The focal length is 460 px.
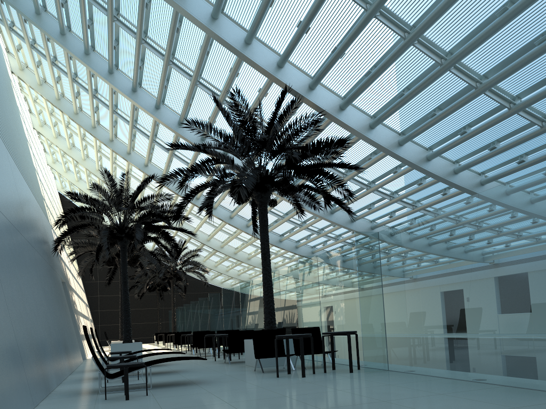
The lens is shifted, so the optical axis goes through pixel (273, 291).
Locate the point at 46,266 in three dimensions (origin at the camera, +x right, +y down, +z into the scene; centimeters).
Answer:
(-648, -70, 1331)

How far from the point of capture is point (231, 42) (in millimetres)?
11348

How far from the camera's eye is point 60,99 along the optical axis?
21482mm

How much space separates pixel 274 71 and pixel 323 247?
12.6 meters

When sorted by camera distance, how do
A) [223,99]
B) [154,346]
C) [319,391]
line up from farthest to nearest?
[154,346], [223,99], [319,391]

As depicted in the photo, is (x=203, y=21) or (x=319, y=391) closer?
(x=319, y=391)

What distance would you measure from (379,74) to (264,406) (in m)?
8.40

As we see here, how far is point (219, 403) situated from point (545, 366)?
4015mm

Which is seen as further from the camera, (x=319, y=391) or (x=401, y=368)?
(x=401, y=368)

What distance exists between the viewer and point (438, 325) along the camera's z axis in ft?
24.2

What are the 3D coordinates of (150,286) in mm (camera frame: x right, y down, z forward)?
(-9289, -352, 35135)

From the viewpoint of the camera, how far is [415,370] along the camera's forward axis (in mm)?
7962

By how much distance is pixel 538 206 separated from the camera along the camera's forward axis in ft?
18.3

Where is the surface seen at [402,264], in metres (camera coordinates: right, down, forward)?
(2.29, -0.46, 8.20)

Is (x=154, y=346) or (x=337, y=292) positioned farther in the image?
(x=154, y=346)

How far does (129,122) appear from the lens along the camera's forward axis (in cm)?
1950

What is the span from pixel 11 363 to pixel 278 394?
3.47 meters

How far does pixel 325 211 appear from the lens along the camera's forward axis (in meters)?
18.6

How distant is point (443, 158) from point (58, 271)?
13.7 m

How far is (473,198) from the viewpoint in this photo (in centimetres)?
658

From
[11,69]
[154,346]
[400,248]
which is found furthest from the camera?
[154,346]

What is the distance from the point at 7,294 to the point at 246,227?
17.6 m

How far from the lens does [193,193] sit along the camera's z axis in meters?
12.1
